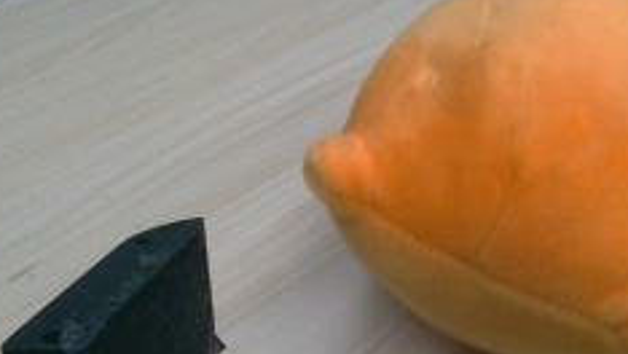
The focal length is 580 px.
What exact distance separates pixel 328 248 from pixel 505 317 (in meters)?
0.104

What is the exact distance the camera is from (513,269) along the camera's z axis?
0.132 meters

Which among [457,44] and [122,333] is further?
[457,44]

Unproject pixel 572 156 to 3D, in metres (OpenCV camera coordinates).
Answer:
(0.059, -0.005, 0.126)

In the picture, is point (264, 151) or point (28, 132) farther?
point (28, 132)

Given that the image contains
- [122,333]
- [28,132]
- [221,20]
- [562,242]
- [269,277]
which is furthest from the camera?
[221,20]

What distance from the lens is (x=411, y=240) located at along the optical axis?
5.64 inches

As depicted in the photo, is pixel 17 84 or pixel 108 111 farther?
pixel 17 84

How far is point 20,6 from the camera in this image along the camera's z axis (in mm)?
431

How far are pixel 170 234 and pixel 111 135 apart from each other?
23.4 centimetres

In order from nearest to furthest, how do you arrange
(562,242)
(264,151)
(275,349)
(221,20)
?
(562,242), (275,349), (264,151), (221,20)

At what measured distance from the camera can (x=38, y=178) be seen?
292 mm

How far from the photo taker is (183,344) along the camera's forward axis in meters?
0.088

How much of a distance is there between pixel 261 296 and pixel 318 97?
12.6 centimetres

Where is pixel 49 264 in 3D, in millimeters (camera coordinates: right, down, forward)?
(-105, 36, 251)

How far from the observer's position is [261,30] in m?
0.369

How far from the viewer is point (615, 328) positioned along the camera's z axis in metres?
0.123

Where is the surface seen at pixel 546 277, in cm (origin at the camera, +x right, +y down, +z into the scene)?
(5.5, 2.4, 13.0)

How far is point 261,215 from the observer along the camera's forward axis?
9.99 inches

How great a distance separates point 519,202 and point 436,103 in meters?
0.032

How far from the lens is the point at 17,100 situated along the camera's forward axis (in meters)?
0.343

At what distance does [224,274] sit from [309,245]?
0.116 feet
